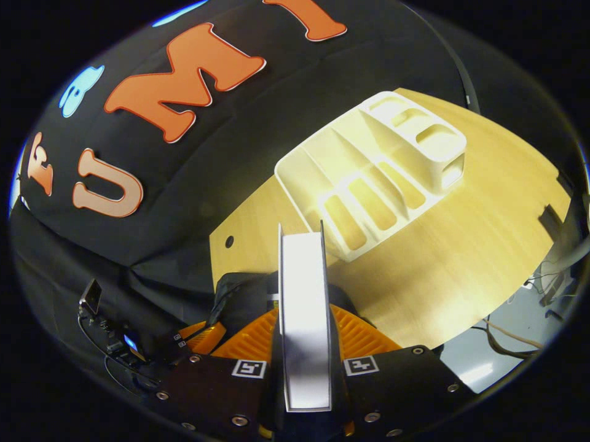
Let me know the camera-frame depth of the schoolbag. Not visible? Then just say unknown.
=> unknown
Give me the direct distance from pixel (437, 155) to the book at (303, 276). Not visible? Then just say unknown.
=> 31.1 cm.
